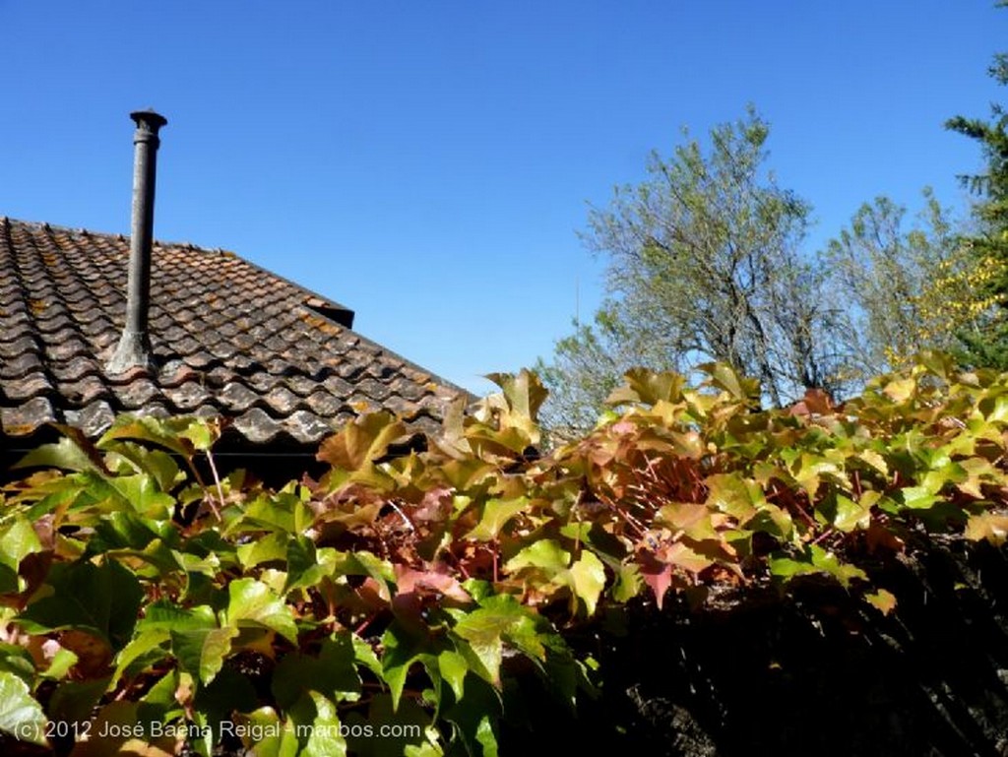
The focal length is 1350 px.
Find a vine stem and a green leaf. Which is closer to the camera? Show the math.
Vine stem: pixel (217, 484), depth ~ 174.5 cm
Green leaf: pixel (89, 601), depth ~ 134.5 cm
Comparison: 134.5 < 174.5
Closer to the camera: green leaf
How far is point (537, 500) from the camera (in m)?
1.672
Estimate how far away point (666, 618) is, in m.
1.637
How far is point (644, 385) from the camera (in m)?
2.002
